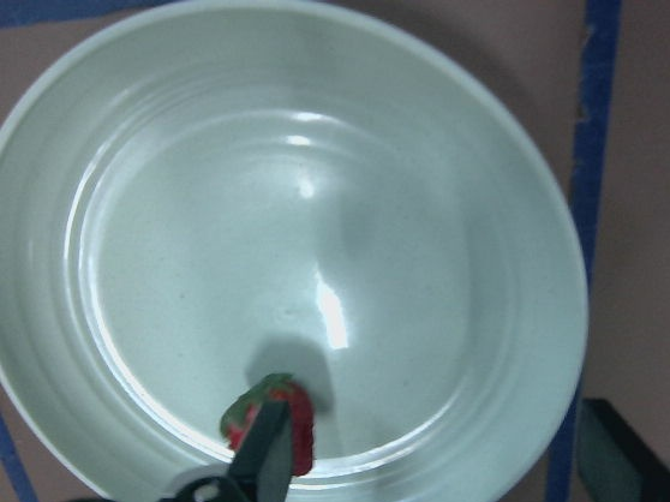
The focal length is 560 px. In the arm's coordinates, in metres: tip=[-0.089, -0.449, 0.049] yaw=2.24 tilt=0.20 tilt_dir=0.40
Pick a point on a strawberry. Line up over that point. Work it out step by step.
Strawberry: pixel (276, 387)
Where the gripper would land: (435, 345)
Offset right in the picture ≈ -0.058 m
Offset up in the picture ≈ -0.015 m
Picture right, in the arm's axes = (cos(yaw), sin(yaw)) = (cos(2.24), sin(2.24)) = (-0.620, 0.784)
Picture up, in the arm's axes = (-sin(yaw), cos(yaw)) = (-0.784, -0.620)
Move = offset right × picture right + offset up × picture up = -0.058 × (-0.620, 0.784) + (-0.015) × (-0.784, -0.620) = (0.048, -0.036) m
Target = tip + move = (-0.089, -0.449) + (0.048, -0.036) = (-0.041, -0.485) m
Length of the move = √(0.048² + (-0.036)²) = 0.060 m
Already lined up (within 0.02 m)? 0.060 ≥ 0.02, so no
